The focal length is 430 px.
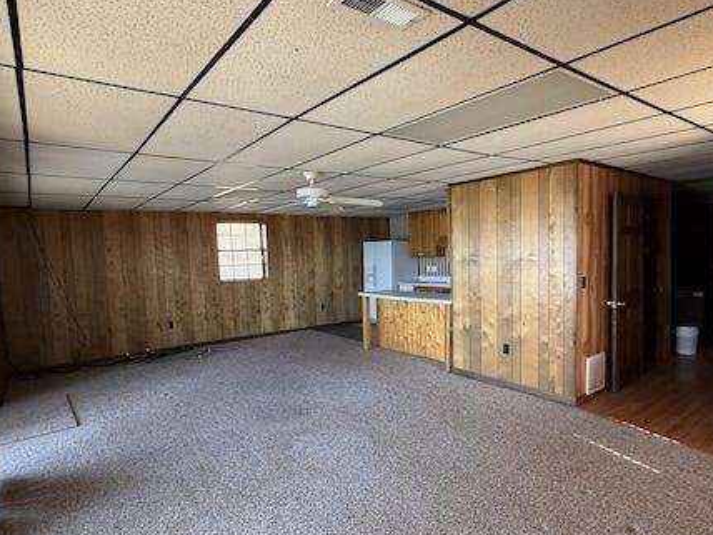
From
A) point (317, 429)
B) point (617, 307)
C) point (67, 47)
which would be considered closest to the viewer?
point (67, 47)

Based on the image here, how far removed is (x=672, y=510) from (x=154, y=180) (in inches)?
181

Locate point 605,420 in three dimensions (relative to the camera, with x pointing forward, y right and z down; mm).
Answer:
(3467, 2045, 1268)

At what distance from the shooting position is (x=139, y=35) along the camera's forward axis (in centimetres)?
145

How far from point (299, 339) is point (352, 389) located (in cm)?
295

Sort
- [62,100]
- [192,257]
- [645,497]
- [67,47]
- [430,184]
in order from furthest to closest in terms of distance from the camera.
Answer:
[192,257] > [430,184] > [645,497] > [62,100] > [67,47]

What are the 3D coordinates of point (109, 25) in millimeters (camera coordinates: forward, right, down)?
(1375, -773, -750)

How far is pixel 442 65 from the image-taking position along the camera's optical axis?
5.76 ft

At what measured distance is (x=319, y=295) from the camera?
337 inches

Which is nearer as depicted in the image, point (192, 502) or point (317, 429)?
point (192, 502)

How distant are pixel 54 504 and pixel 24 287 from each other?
4.43 m

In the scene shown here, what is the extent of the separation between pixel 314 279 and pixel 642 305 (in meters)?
5.46

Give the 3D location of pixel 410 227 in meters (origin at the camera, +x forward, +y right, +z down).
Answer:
(8.24, 1.03, -0.74)

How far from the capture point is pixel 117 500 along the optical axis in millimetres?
2526

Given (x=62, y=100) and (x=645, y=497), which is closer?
(x=62, y=100)

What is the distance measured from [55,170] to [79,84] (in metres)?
2.11

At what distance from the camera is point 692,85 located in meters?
2.04

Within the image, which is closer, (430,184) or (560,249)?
(560,249)

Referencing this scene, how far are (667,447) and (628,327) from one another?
183cm

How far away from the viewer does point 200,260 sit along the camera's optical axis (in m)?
7.19

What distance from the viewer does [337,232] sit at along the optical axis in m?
8.73

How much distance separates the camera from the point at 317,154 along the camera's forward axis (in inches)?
128

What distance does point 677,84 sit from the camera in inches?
79.3
